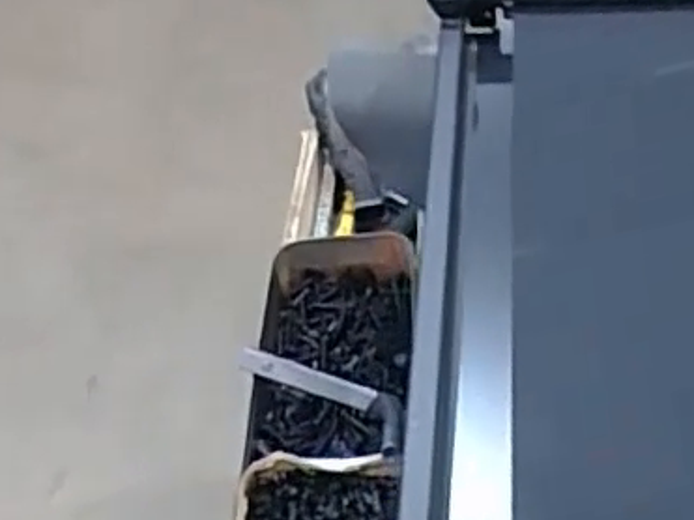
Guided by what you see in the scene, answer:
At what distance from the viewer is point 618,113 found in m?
0.631

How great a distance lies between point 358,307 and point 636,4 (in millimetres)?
374

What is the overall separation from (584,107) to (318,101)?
1.645ft

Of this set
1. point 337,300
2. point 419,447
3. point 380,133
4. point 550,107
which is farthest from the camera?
point 337,300

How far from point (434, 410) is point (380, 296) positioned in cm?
45.6

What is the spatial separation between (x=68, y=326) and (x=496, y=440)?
54.85 inches

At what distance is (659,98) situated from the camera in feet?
2.056

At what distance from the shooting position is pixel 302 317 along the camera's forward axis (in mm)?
916

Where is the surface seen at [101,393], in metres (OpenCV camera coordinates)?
(-0.375, 0.205, 1.680)

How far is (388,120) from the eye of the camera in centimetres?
73.4

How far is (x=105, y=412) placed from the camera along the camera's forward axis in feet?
5.494

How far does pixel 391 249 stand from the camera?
932 millimetres

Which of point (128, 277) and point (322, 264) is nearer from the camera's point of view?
point (322, 264)

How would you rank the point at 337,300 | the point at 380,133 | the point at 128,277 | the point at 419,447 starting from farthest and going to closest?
the point at 128,277 > the point at 337,300 > the point at 380,133 > the point at 419,447

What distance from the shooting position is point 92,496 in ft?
5.309

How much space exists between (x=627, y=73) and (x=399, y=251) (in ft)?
1.100

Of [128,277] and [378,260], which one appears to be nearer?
[378,260]

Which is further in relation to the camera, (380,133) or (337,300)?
(337,300)

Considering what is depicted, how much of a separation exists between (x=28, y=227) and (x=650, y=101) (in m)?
1.609

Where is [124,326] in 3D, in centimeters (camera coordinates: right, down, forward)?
(-38.2, 11.3, 187.6)

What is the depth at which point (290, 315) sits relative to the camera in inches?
36.09

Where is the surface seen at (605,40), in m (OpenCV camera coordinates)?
(0.169, -0.145, 0.667)

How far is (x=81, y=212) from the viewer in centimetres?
206.1
